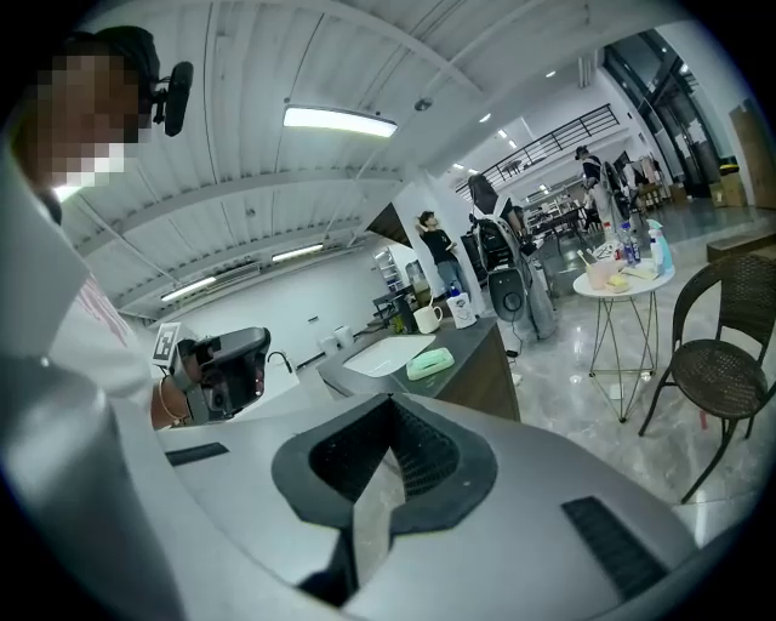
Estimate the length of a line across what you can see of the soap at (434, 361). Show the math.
Actual span ≈ 12.5 cm
Endpoints: (407, 371), (451, 355)
Span in pixels = √((451 − 407)² + (371 − 355)²) = 47 px
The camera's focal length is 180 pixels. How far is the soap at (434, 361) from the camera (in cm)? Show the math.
Distance = focal length × actual span / span in pixels = 180 × 12.5 / 47 = 47.9 cm
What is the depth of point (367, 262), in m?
5.67
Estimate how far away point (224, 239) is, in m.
2.41
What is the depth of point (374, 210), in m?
3.92
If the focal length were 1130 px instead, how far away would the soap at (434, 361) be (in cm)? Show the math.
Distance = focal length × actual span / span in pixels = 1130 × 12.5 / 47 = 300.5 cm
